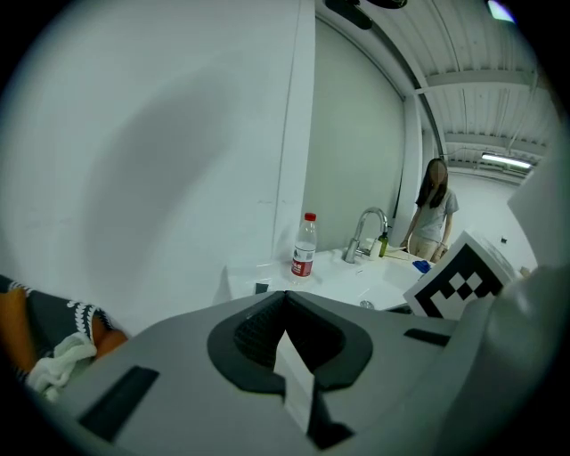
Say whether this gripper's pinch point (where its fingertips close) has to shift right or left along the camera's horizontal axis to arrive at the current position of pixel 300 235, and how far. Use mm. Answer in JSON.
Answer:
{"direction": "right", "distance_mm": 37}

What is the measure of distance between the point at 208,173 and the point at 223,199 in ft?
0.28

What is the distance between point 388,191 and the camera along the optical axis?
128.6 cm

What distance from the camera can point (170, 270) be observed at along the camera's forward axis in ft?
1.07

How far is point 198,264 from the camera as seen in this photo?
0.36 m

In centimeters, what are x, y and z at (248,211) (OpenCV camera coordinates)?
(-11.0, -4.8, 39.3)

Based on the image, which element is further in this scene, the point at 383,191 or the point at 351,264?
the point at 383,191

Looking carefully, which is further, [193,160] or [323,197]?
[323,197]

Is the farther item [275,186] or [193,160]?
[275,186]

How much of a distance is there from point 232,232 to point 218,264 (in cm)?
11.4

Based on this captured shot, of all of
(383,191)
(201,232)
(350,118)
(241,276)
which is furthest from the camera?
(383,191)

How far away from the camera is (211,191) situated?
1.097 feet

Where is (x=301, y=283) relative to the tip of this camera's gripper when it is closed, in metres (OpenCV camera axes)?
(0.044, 0.135, 0.317)

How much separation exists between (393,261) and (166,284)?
1097 mm

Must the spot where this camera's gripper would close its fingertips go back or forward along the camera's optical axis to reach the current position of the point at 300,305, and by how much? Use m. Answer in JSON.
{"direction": "back", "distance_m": 0.025}

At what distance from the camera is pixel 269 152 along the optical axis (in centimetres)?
37.2

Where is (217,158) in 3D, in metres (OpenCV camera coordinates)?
(-0.184, -0.185, 0.319)

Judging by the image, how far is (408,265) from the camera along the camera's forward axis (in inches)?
25.06

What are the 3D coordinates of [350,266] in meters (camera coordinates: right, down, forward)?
(0.300, 0.183, 0.577)

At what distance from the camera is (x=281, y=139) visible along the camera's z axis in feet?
1.23

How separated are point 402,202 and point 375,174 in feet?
3.03

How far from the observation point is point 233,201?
367mm

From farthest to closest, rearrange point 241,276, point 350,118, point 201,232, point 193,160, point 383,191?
point 383,191 → point 350,118 → point 241,276 → point 201,232 → point 193,160

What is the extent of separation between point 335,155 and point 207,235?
814 millimetres

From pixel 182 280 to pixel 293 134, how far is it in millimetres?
593

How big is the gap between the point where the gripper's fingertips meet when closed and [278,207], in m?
0.34

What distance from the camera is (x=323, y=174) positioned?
0.74 meters
